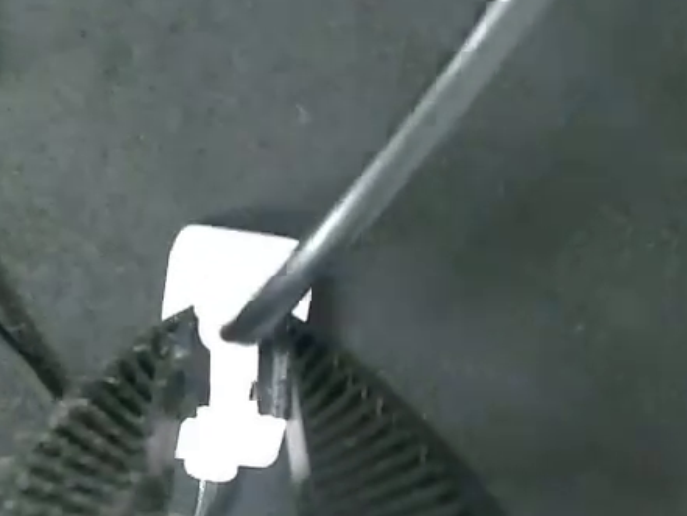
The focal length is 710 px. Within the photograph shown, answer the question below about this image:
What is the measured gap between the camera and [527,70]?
15.1 centimetres

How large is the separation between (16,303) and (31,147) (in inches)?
1.43

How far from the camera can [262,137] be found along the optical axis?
0.489 ft

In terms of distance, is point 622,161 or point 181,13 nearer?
point 181,13

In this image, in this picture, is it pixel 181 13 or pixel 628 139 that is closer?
pixel 181 13

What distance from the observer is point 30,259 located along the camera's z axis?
0.15 meters

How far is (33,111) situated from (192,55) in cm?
3.5

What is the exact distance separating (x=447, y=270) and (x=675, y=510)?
9.4 centimetres

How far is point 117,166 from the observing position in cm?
14.7

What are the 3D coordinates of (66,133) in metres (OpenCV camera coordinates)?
(-0.058, -0.026, 0.144)

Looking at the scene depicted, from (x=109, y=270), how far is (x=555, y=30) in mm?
108

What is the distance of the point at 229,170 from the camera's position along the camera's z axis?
0.494 feet

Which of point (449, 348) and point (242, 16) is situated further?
point (449, 348)

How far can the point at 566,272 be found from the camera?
0.17 m

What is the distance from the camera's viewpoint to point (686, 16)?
151mm

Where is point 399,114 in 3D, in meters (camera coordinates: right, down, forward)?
(0.012, -0.030, 0.151)

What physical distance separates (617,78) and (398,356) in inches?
3.03

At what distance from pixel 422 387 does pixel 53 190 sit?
3.81 inches

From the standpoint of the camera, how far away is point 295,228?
157 mm

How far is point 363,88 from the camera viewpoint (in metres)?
0.15

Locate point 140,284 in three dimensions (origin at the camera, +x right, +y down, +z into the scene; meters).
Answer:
(-0.046, 0.006, 0.157)
